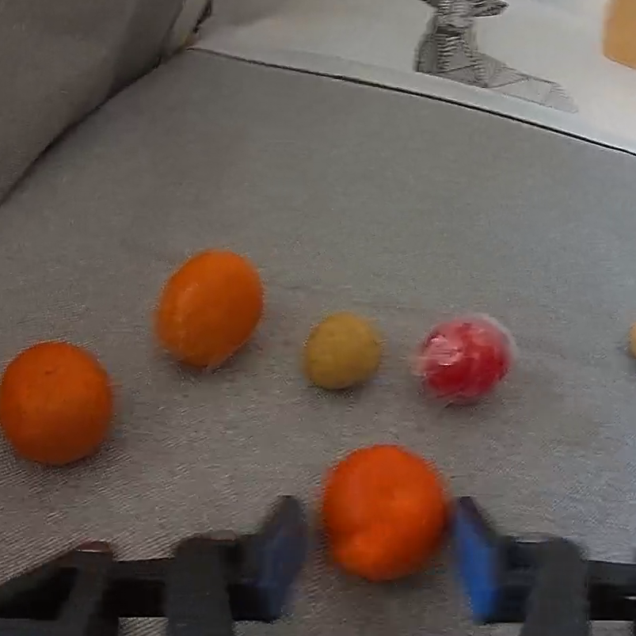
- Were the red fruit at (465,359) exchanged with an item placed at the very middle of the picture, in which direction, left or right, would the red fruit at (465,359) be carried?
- Left
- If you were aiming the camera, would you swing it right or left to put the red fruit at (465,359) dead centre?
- Right
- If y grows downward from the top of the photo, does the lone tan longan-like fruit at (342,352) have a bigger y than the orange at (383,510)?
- No
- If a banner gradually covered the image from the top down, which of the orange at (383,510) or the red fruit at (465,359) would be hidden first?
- The red fruit
